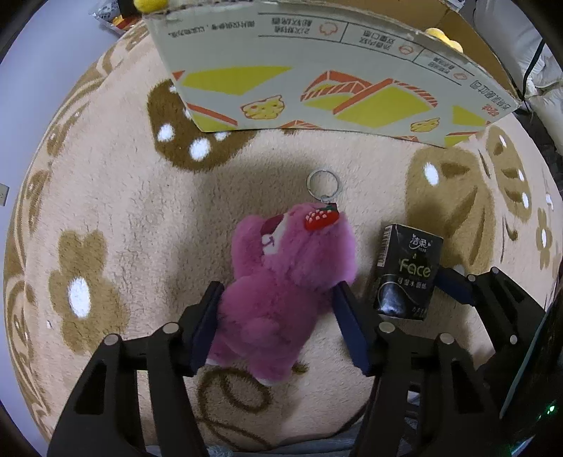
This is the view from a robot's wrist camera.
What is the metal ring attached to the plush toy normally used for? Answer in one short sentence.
It is used to hold keys or to clip the toy onto something.

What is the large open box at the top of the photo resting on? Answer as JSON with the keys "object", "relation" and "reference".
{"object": "large open box", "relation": "on", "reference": "flower-patterned fabric surface"}

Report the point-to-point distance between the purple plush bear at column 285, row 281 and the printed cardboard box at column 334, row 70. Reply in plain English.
Looks like 4.4 inches.

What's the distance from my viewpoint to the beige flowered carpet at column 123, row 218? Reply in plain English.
I'd say 5.4 inches.

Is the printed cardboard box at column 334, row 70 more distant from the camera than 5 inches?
No.

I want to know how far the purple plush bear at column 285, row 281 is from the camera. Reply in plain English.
The purple plush bear at column 285, row 281 sits about 4.0 inches away.

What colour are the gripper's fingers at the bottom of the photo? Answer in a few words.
Black

